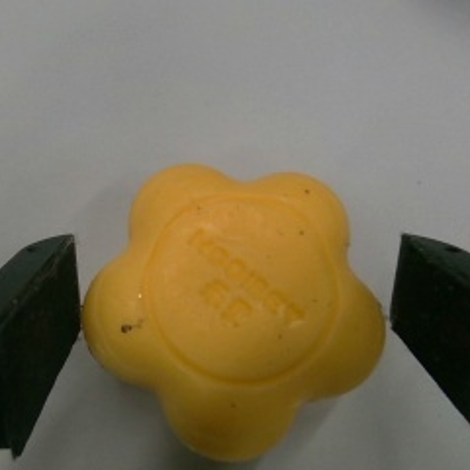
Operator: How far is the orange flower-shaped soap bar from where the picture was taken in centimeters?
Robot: approximately 8.5 cm
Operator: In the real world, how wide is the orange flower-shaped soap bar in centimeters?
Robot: approximately 6.0 cm
